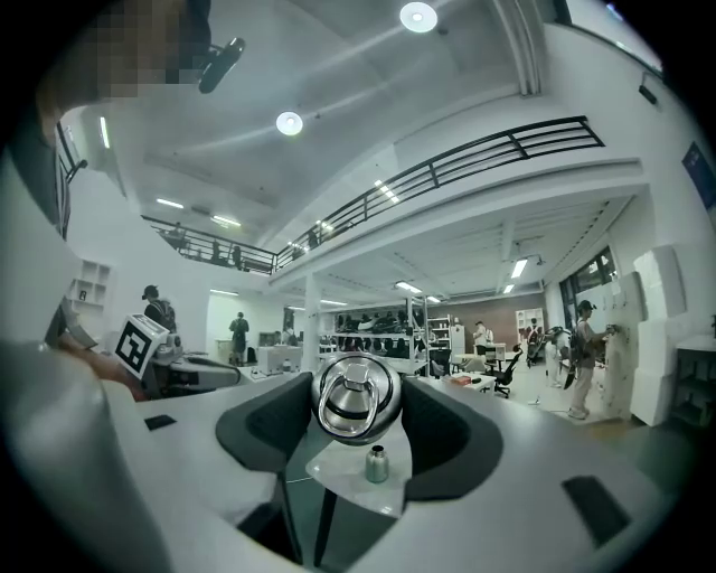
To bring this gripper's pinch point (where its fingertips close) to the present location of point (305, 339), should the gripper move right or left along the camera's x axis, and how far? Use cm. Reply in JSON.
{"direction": "left", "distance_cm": 104.0}

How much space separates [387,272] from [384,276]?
0.380 m

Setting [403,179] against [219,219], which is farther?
[219,219]

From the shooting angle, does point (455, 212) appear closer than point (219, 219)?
Yes

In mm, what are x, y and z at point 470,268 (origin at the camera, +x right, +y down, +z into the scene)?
(2675, -607, 3618)

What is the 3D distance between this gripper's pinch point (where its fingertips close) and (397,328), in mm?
2330

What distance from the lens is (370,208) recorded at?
9.103 ft

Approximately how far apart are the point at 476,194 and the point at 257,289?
5635mm

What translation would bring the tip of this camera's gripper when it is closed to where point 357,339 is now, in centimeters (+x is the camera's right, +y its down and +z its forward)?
(-2.4, 87.4, 320.2)

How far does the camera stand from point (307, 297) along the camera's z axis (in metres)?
3.412

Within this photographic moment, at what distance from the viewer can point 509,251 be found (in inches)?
93.11

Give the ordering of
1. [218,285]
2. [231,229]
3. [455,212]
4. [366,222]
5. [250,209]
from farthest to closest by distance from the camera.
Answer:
[231,229], [250,209], [218,285], [366,222], [455,212]

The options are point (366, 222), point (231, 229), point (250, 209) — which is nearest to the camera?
point (366, 222)

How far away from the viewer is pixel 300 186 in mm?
4361

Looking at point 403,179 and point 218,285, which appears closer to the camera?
point 403,179

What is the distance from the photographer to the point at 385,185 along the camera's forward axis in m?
2.630

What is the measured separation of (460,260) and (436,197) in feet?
6.640

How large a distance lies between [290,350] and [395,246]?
1.896m

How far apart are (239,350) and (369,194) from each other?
5861 millimetres

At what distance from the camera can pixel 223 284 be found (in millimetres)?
4091

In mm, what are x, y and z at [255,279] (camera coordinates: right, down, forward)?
(-3209, -436, 4776)

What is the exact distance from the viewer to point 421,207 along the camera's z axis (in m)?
1.871

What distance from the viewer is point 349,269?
3.925 metres

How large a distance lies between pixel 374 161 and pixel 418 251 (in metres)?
3.443

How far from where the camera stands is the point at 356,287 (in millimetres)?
5069

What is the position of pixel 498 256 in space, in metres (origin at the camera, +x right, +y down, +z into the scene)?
(2.934, -0.768, 2.935)

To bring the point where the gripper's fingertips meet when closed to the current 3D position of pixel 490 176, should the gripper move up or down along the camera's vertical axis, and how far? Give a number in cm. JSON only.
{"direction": "up", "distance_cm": 130.7}
